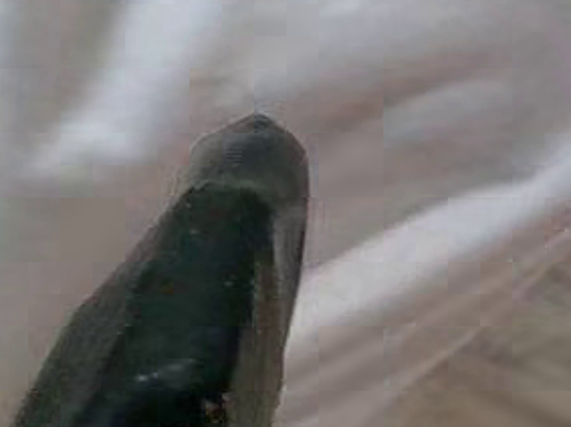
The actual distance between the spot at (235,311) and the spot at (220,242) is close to 0.008 m.
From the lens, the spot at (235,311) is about 0.063 m away.
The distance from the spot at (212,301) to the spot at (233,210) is 0.012 m.
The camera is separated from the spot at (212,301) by 0.064 m.
